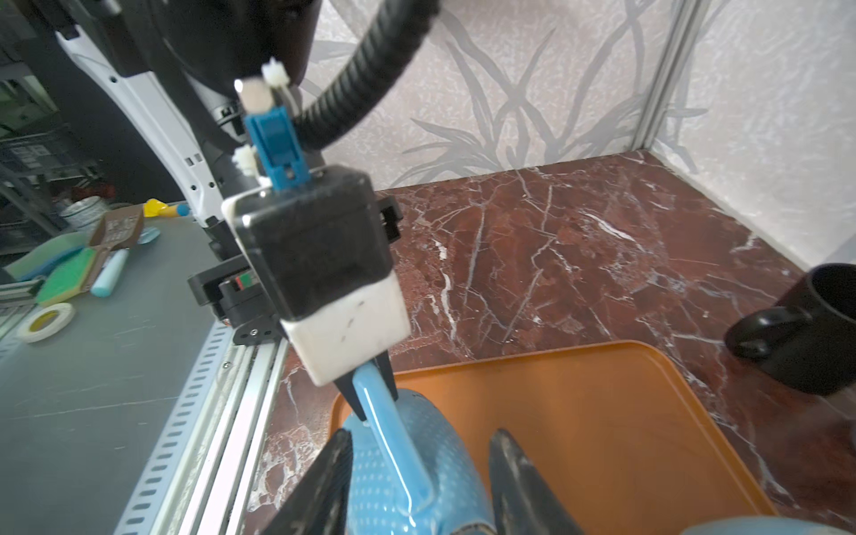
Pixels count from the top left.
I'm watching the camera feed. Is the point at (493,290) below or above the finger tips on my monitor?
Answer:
above
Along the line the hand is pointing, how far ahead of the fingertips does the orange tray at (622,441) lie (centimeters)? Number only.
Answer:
12.8
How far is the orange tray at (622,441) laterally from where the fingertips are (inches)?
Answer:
right by 8.0
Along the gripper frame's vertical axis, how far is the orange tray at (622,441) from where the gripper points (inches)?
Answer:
down by 7.3
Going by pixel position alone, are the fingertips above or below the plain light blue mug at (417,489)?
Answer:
above
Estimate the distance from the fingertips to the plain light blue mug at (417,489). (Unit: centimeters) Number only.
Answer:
5.1
